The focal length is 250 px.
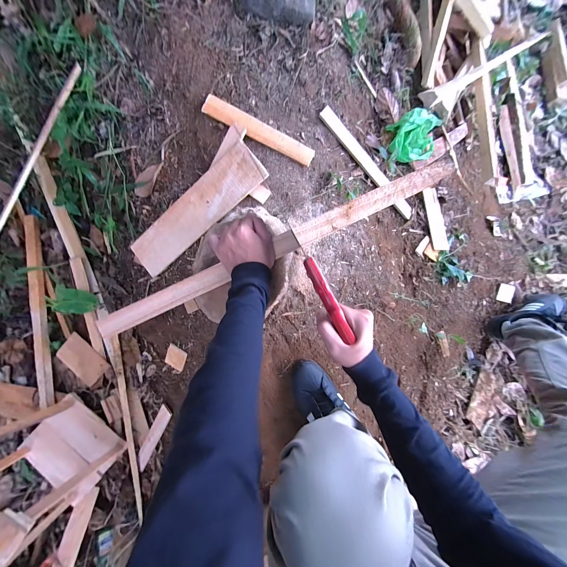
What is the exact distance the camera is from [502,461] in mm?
470

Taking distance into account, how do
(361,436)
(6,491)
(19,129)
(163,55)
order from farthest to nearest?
(6,491) → (19,129) → (163,55) → (361,436)

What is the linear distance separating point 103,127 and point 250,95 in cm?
38.5

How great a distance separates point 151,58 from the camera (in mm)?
579

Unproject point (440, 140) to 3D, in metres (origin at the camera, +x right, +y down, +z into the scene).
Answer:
(0.524, -0.478, 0.817)

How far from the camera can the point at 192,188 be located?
608mm

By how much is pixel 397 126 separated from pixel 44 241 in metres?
1.218

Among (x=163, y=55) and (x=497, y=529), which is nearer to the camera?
(x=497, y=529)

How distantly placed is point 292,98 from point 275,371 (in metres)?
0.687

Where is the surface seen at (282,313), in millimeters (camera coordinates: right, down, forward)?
(-1, 72, 600)

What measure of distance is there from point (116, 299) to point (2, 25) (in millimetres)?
667

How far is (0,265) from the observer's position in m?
0.833

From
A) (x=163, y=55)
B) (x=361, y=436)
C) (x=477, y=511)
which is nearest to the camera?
(x=361, y=436)

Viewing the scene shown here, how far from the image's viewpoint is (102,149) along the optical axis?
643 mm

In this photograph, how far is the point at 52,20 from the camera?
549mm

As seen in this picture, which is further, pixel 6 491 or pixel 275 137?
pixel 6 491

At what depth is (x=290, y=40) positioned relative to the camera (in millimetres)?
607

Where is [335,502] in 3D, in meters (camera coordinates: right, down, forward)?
(0.039, 0.162, 0.182)

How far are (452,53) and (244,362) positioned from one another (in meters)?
1.303

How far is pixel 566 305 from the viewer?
2.767 feet

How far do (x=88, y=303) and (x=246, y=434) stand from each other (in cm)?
75.4

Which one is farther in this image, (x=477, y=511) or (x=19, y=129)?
(x=19, y=129)

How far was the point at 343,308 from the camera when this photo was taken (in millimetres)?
349
